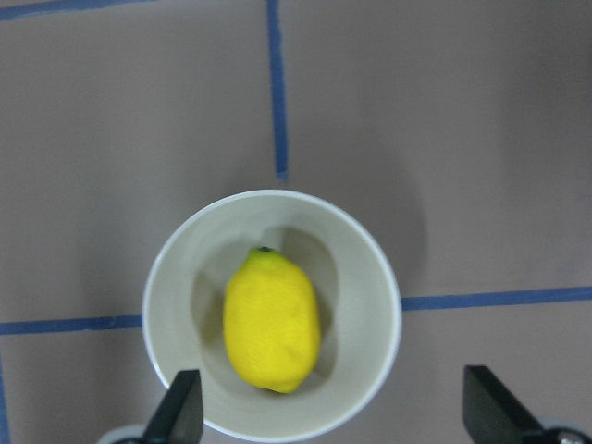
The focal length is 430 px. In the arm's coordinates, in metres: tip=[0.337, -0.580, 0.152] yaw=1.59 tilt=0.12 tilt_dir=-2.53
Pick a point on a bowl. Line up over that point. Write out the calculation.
Bowl: pixel (346, 265)
Going straight down, the gripper lands at: (329, 297)
Error right in the picture: about 0.012 m
Error up in the picture: about 0.024 m
Picture right, in the arm's axes = (cos(yaw), sin(yaw)) = (cos(1.59), sin(1.59)) = (-0.019, 1.000)
Picture up, in the arm's axes = (-sin(yaw), cos(yaw)) = (-1.000, -0.019)
Move = error right * picture right + error up * picture up = 0.012 * (-0.019, 1.000) + 0.024 * (-1.000, -0.019) = (-0.024, 0.012) m
Goal = tip + move = (0.337, -0.580) + (-0.024, 0.012) = (0.313, -0.568) m
Distance to move = sqrt((-0.024)^2 + 0.012^2) = 0.027 m
Lined up already (within 0.02 m)? 0.027 >= 0.02, so no
